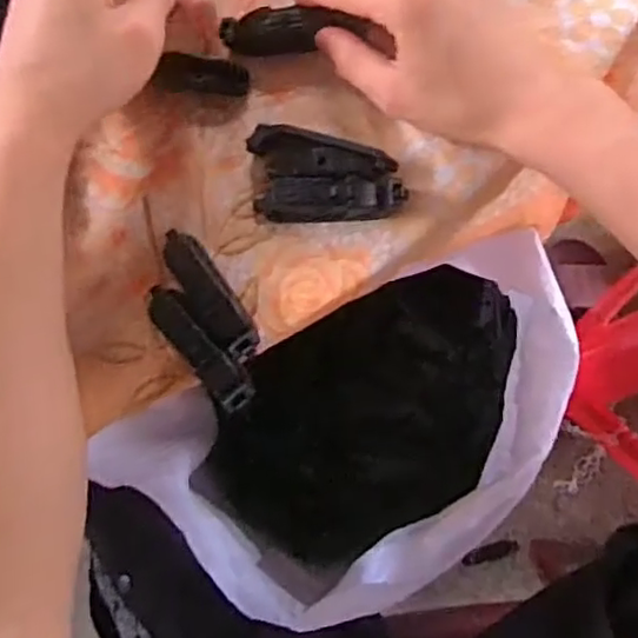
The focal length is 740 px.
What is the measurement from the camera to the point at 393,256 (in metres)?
0.376

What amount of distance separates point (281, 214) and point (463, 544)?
0.253m

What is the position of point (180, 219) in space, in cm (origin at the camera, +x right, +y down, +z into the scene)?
(-7.1, -5.1, 38.5)

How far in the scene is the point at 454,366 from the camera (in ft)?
1.940

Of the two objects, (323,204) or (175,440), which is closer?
(323,204)

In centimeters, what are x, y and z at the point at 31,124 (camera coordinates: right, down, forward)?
(-12.3, -8.3, 32.3)

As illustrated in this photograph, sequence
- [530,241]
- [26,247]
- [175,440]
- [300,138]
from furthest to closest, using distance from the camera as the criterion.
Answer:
1. [175,440]
2. [530,241]
3. [300,138]
4. [26,247]

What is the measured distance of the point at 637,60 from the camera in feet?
1.620

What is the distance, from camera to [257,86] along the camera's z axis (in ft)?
1.278

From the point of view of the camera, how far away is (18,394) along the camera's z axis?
1.076ft

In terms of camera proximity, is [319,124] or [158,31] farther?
[319,124]

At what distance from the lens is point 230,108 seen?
1.284 feet

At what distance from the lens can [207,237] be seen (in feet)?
1.258

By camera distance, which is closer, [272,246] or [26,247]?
[26,247]

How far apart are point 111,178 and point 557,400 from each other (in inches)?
11.68

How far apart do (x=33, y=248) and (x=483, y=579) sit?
885 mm

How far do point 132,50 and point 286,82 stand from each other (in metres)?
0.085

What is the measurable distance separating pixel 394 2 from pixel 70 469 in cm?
25.8

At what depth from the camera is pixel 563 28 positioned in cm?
37.9

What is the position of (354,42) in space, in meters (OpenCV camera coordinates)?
(0.018, -0.138, 0.365)

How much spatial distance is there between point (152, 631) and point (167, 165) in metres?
0.377

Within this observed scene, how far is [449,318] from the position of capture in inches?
23.46

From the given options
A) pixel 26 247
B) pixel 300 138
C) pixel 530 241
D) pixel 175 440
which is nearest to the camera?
pixel 26 247
